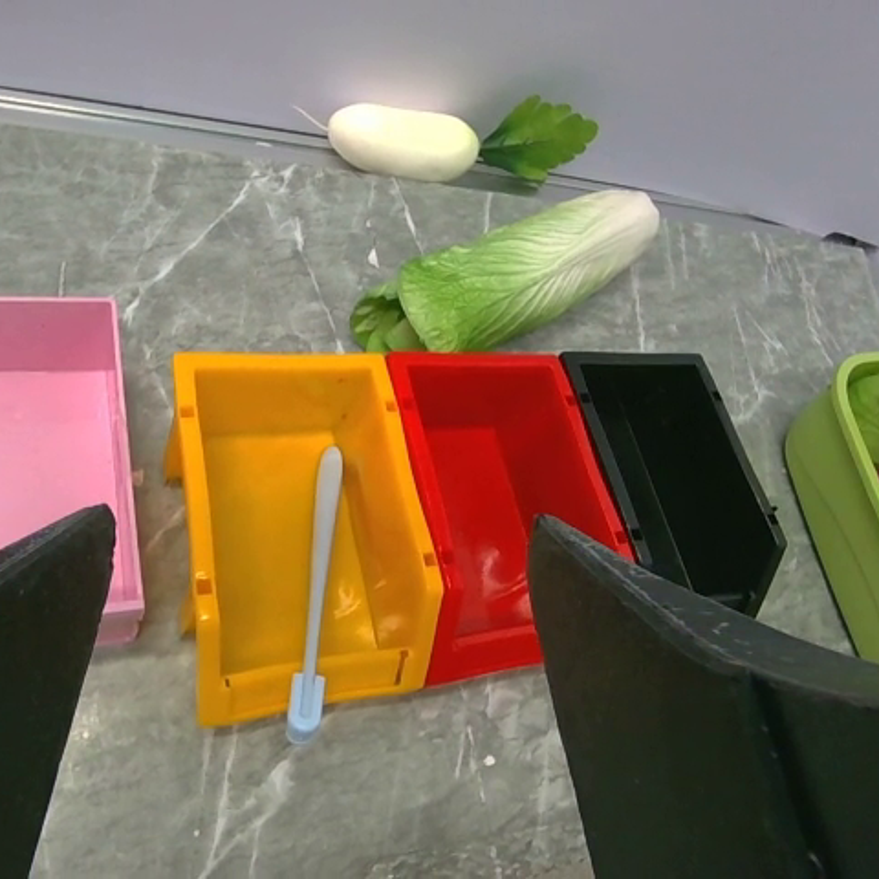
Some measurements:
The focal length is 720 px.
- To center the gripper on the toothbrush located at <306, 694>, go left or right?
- Left.
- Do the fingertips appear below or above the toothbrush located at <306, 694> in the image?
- Above.
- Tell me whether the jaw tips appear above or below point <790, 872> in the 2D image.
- Above.
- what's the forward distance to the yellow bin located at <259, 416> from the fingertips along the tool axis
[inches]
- About 7.9 in.
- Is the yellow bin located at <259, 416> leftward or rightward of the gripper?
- Left.
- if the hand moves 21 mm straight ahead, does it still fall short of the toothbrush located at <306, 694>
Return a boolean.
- True
